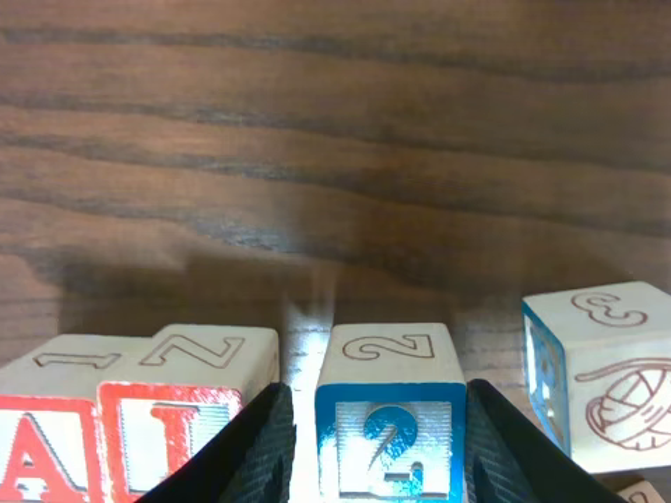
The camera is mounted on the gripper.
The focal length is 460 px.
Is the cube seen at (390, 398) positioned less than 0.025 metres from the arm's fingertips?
yep

